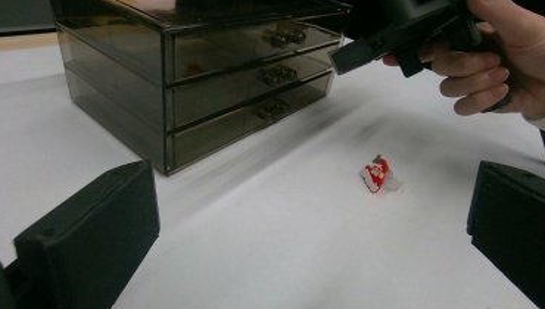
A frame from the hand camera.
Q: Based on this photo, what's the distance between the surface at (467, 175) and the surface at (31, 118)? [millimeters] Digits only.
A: 387
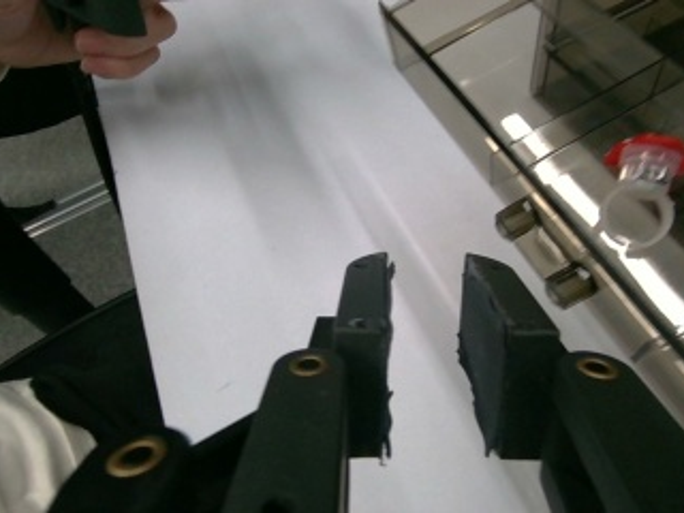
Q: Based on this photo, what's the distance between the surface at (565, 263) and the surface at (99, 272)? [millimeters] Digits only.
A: 1233
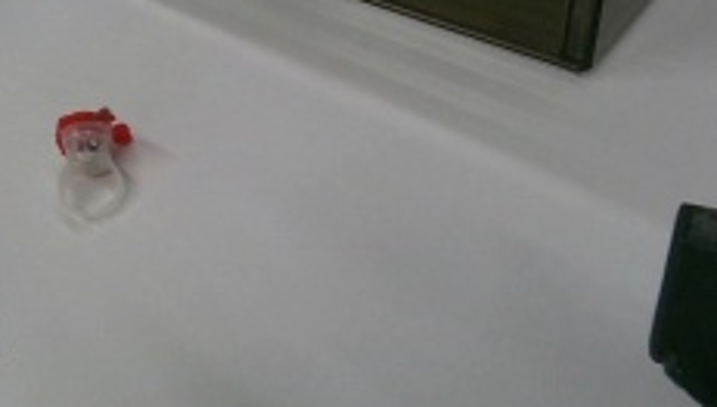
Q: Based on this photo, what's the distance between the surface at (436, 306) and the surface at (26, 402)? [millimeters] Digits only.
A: 108
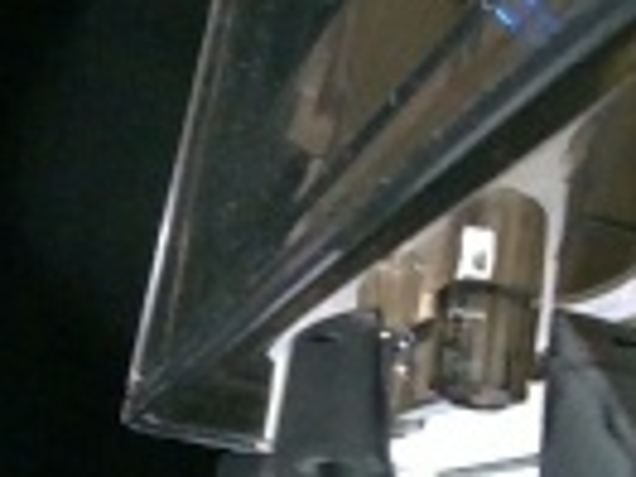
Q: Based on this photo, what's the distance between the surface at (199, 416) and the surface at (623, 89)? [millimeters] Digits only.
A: 134
